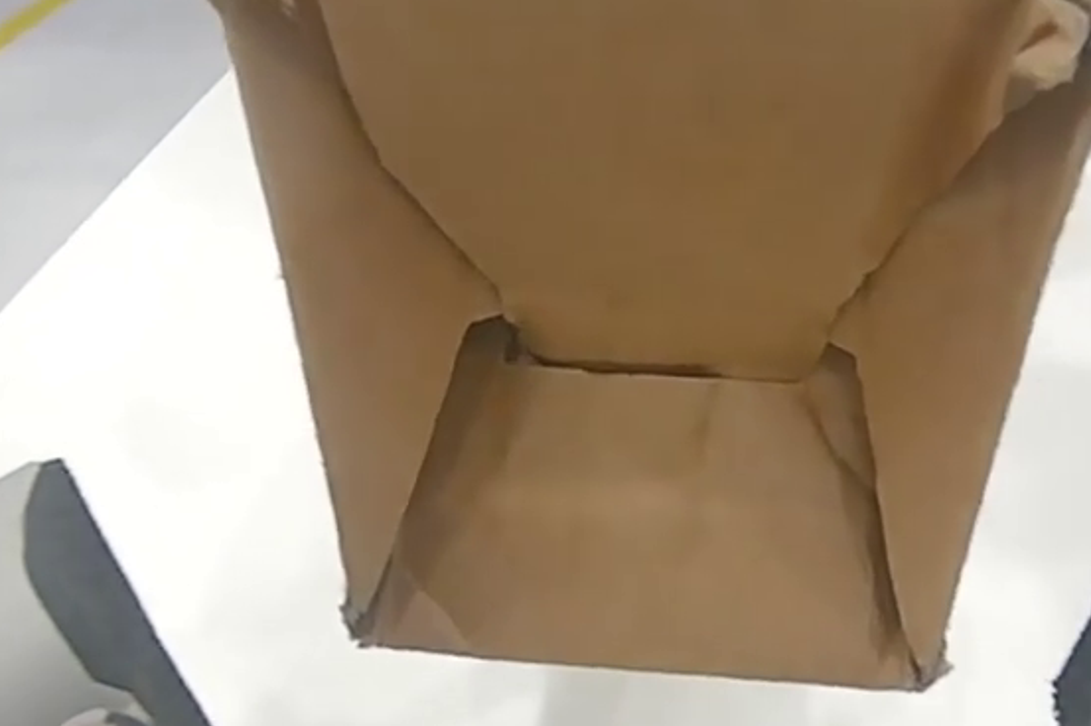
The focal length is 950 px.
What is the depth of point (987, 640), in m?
0.302
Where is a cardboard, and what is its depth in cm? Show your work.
Location: (669, 210)
Opposite edges: (275, 234), (1039, 291)
Apparent span = sqrt((1039 - 275)**2 + (291 - 234)**2) = 766 px
True span ~ 7.3 cm
Distance = focal length * true span / apparent span = 950 * 7.3 / 766 = 9.1 cm
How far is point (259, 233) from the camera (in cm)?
46.1
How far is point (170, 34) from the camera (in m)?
2.196
